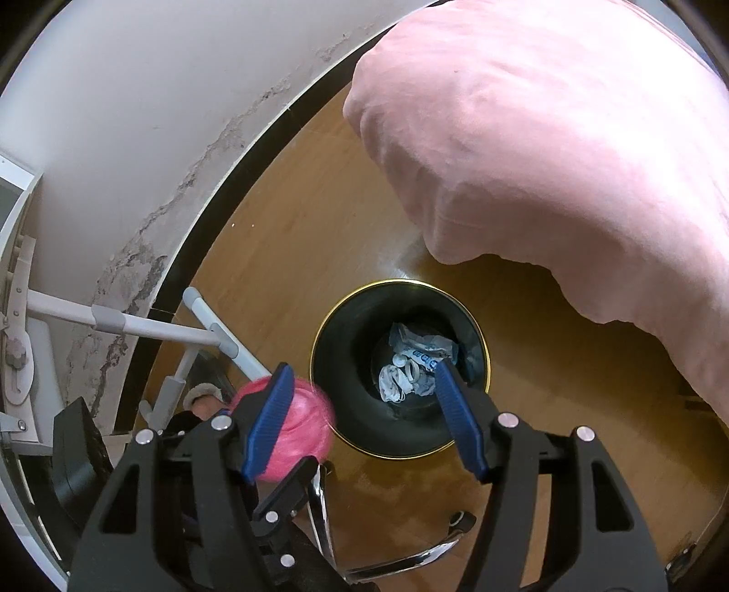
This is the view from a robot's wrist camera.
### Work out how far the point at (474,321) is from the point at (387,488). Report lengths in mm.
459

### Which lies at the greater depth: the point at (505,298) or the point at (399,165)?
point at (505,298)

### From the camera, how far is the point at (448,141)? Report lengths in mm.
237

### So is the point at (286,295) further from the camera than 1100 mm, would you say?
no

### Compare the depth of the point at (387,488) and the point at (474,321); which is closer to the camera?
point at (474,321)

